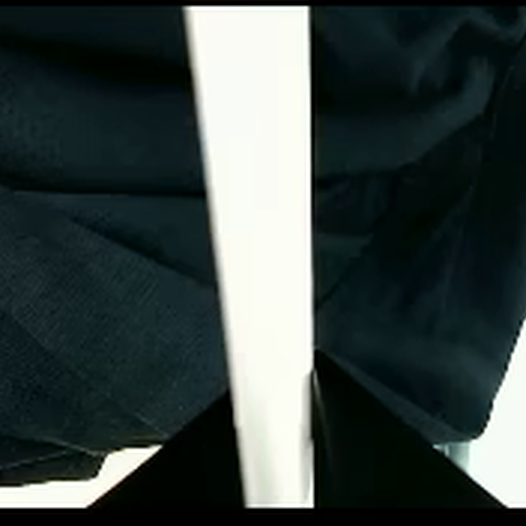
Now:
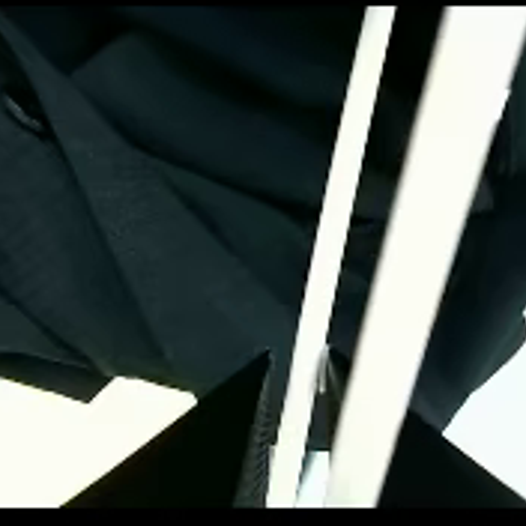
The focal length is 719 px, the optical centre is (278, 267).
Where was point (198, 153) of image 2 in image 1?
[103, 172]
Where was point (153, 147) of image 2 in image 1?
[47, 185]
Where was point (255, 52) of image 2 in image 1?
[128, 24]
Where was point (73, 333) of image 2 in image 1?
[32, 432]
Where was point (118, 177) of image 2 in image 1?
[11, 242]
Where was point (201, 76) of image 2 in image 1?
[74, 77]
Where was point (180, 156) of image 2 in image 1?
[83, 184]
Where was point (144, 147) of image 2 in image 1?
[36, 189]
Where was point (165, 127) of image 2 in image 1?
[52, 155]
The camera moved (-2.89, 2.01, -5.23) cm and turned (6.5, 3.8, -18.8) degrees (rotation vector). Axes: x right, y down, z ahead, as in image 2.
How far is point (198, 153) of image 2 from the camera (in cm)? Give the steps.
In image 1: (103, 172)
Lens distortion: small
Without the rotation = (103, 172) rotated by (-6.5, -3.8, 18.8) degrees = (82, 193)
Parallax in x = 82 - 198 = -116 px
Pixels from centre = 82 - 278 = -196 px
Depth = (focal length * move right - pixels from centre * move ahead) / parallax = (719 * (-2.89) - (-196) * (-5.23)) / (-116) = (-2077.91 - 1025.08) / (-116) = -3102.99 / (-116) = 26.7 cm
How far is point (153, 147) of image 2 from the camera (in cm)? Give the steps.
In image 1: (47, 185)
Lens distortion: small
Without the rotation = (47, 185) rotated by (-6.5, -3.8, 18.8) degrees = (23, 186)
Parallax in x = 23 - 153 = -130 px
Pixels from centre = 23 - 278 = -255 px
Depth = (focal length * move right - pixels from centre * move ahead) / parallax = (719 * (-2.89) - (-255) * (-5.23)) / (-130) = (-2077.91 - 1333.65) / (-130) = -3411.56 / (-130) = 26.2 cm
